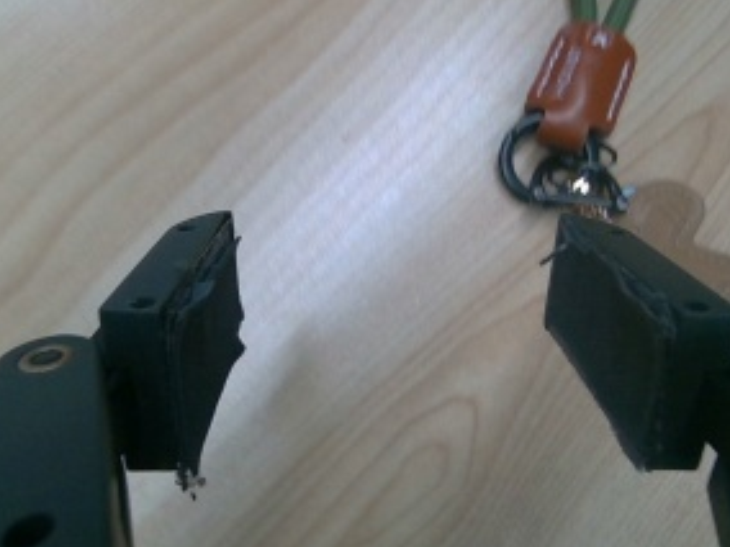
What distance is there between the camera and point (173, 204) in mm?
160

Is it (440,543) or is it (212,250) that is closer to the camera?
(212,250)

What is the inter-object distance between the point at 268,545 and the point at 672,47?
19.1 centimetres

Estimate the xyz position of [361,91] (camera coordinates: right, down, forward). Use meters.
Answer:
(-0.001, -0.056, 0.171)

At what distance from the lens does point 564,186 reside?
0.519ft

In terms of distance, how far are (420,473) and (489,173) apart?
8.7 cm

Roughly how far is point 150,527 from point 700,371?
12.7 centimetres

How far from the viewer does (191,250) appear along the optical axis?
91mm

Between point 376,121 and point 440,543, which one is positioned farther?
point 376,121

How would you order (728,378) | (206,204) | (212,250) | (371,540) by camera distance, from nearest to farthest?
(728,378)
(212,250)
(371,540)
(206,204)

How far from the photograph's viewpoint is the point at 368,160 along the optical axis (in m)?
0.165

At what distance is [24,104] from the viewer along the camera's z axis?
0.549 feet

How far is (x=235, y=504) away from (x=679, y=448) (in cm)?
10.3

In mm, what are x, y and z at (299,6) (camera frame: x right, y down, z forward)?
(-21, -87, 179)

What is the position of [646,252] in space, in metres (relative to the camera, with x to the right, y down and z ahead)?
(0.046, -0.003, 0.091)

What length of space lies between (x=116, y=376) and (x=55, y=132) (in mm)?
121

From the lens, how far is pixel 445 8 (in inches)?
7.10

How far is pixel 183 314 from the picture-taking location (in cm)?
7.9

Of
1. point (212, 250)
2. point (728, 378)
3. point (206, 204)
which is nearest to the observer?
point (728, 378)

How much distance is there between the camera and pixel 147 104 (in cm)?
16.9

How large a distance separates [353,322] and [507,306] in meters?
0.043

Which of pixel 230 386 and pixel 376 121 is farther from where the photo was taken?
pixel 376 121

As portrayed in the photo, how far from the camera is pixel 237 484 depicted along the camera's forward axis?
14.1 cm
